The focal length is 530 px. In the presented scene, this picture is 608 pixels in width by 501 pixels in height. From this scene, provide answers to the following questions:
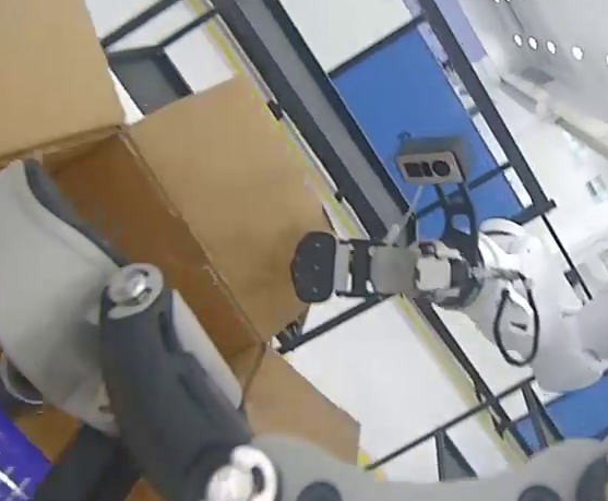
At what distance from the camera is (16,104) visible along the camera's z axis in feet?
1.16

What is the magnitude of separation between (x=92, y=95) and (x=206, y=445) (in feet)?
1.34

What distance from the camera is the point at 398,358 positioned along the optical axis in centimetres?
327.6

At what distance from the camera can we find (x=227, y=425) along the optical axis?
77mm

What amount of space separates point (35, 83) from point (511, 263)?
1.383ft

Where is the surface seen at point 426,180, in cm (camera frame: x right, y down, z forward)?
(10.6, -5.9, 45.6)

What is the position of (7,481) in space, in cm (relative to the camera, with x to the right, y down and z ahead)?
(-17.1, 13.3, 37.2)

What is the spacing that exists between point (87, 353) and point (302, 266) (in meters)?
0.35

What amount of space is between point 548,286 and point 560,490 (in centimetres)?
53.1

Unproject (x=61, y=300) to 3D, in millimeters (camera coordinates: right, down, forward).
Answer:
(-35, 7, 90)

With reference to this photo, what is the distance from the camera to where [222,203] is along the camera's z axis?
50.4 centimetres

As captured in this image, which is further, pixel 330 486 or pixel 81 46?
pixel 81 46

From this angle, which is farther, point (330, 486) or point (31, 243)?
point (31, 243)

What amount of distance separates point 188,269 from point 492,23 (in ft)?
23.04

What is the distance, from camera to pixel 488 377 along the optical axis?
3943mm

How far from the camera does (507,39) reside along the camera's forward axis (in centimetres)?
637.4

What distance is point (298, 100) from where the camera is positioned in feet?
3.48

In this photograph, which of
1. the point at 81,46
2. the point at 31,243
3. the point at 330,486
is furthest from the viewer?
the point at 81,46

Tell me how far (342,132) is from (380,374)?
6.465 feet

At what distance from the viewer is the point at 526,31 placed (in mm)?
6253

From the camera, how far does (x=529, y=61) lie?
644.7 cm

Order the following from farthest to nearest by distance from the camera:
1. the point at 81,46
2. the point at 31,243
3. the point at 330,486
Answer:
1. the point at 81,46
2. the point at 31,243
3. the point at 330,486
